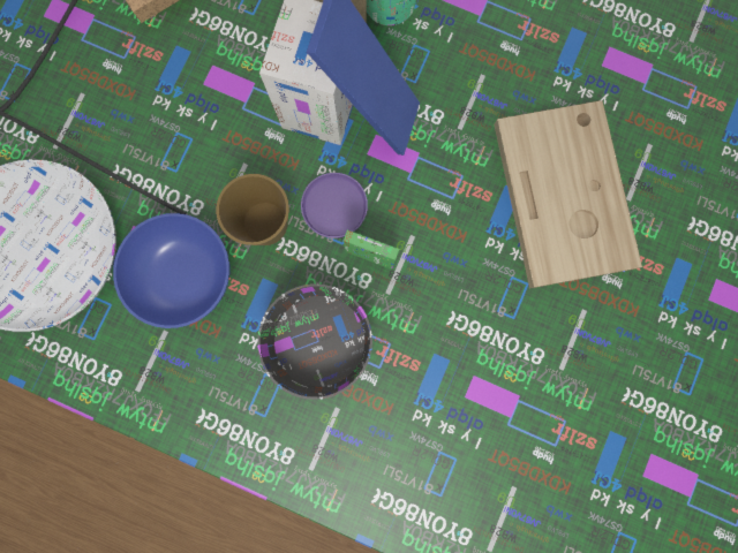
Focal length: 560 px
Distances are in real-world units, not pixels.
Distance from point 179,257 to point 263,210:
116mm
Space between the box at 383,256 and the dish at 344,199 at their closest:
8mm
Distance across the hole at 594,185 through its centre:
14mm
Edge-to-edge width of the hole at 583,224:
35mm
